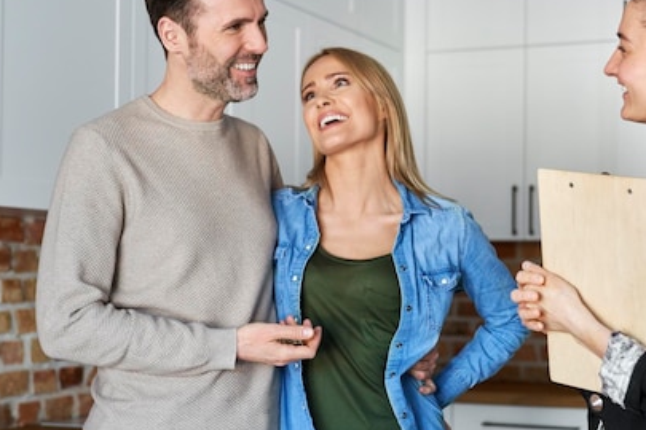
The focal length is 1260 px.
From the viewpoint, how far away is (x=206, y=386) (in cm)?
196

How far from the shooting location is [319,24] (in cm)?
412

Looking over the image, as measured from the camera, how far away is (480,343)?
240 cm

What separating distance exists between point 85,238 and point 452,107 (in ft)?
9.73

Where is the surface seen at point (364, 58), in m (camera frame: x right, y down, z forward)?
(0.08, -0.29, 2.32)

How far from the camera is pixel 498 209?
4.59 meters

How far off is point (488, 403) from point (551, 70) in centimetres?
123

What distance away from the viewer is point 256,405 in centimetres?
203

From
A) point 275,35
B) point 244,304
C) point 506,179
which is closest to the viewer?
point 244,304

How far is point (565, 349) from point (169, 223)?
0.65 metres

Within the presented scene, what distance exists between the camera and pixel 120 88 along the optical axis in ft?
10.3

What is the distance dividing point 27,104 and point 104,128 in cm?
90

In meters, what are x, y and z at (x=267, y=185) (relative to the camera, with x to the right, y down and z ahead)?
(-0.10, -0.05, 2.23)

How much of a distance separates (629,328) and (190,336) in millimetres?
662

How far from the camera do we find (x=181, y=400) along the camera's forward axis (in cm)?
194

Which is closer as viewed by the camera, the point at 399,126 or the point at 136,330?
the point at 136,330

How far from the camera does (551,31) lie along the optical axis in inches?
180

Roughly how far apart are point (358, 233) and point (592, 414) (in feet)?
2.17

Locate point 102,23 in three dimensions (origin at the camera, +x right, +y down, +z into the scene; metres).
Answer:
(-0.53, -0.46, 3.05)

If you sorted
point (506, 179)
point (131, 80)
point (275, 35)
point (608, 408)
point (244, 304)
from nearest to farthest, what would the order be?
point (608, 408) < point (244, 304) < point (131, 80) < point (275, 35) < point (506, 179)

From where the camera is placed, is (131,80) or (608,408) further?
(131,80)

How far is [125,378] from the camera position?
197 centimetres

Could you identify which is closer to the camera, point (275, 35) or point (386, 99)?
point (386, 99)
